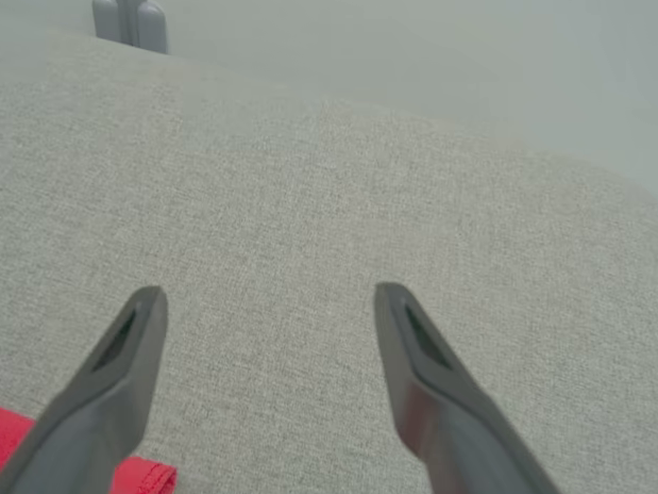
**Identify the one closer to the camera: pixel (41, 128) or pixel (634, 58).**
pixel (41, 128)

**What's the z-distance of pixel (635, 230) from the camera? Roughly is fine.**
41 cm

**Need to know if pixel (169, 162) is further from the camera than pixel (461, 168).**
no

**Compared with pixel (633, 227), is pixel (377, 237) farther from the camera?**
no

